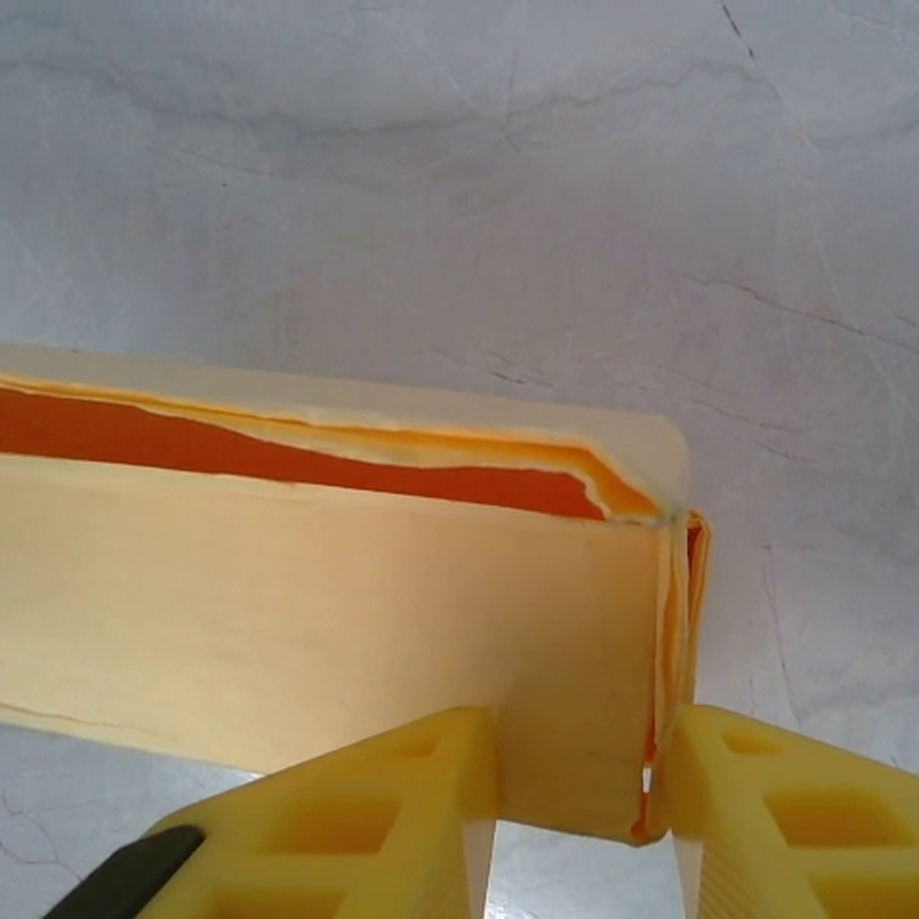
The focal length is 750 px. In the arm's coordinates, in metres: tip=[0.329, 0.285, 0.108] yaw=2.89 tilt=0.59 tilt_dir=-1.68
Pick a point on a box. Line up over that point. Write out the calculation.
Box: pixel (311, 594)
Going straight down, the gripper lands at: (581, 745)
Error right in the picture ≈ -0.034 m
Error up in the picture ≈ 0.019 m
Picture right, in the arm's axes = (cos(yaw), sin(yaw)) = (cos(2.89), sin(2.89)) = (-0.969, 0.249)
Picture up, in the arm's axes = (-sin(yaw), cos(yaw)) = (-0.249, -0.969)
Move = error right × picture right + error up × picture up = -0.034 × (-0.969, 0.249) + 0.019 × (-0.249, -0.969) = (0.028, -0.027) m
Target = tip + move = (0.329, 0.285) + (0.028, -0.027) = (0.357, 0.258) m
Distance to move = √(0.028² + (-0.027)²) = 0.039 m
Lined up before the move (within 0.02 m)? 0.039 ≥ 0.02, so no
